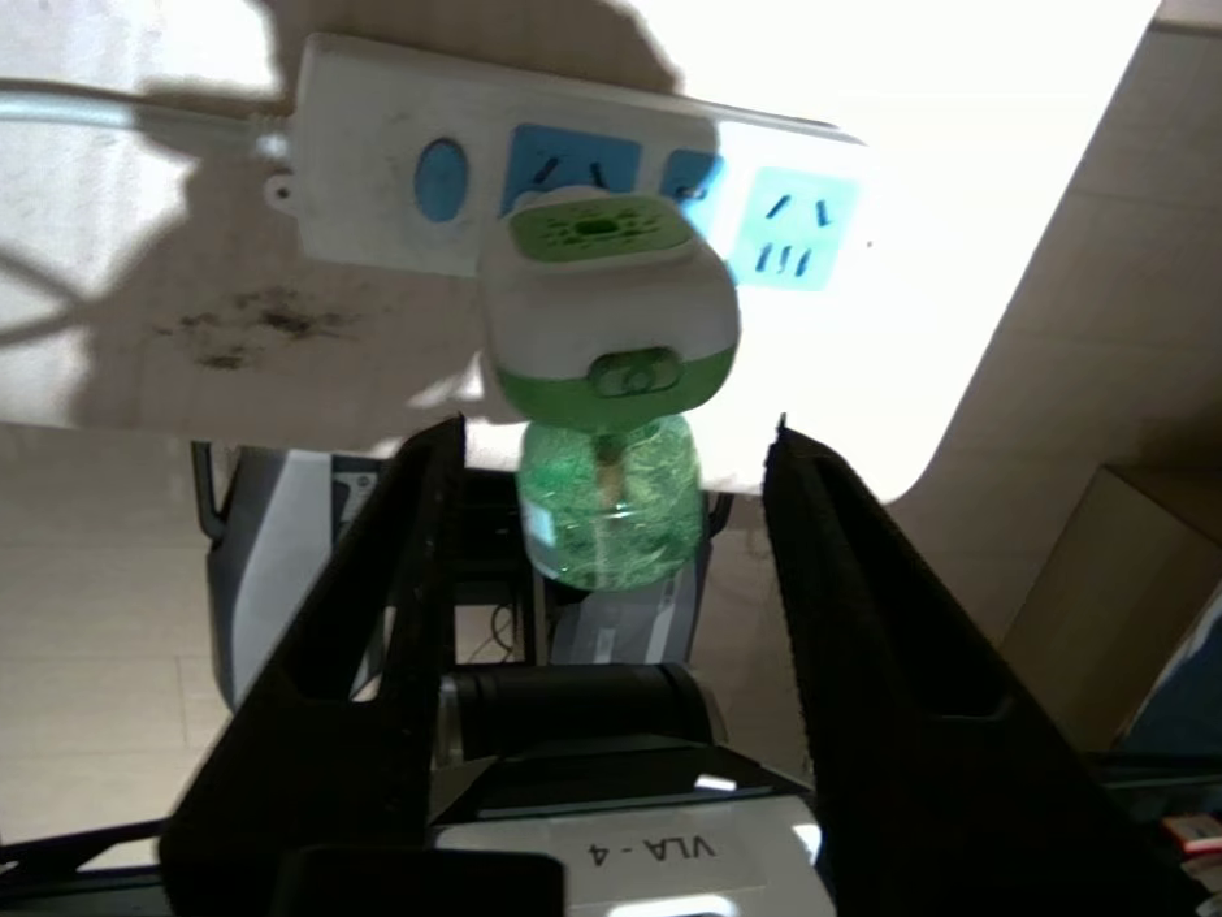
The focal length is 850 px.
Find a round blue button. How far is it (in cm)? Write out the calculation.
Position in the image: (440, 173)
Edge pixels: (434, 221), (448, 139)
Span in pixels = √((448 − 434)² + (221 − 139)²) = 83 px
Actual span ≈ 2.1 cm
Depth = focal length × actual span ÷ span in pixels = 850 × 2.1 ÷ 83 = 21.5 cm
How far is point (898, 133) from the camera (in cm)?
26.8
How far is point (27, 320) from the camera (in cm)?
25.0
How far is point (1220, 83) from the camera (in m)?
1.00
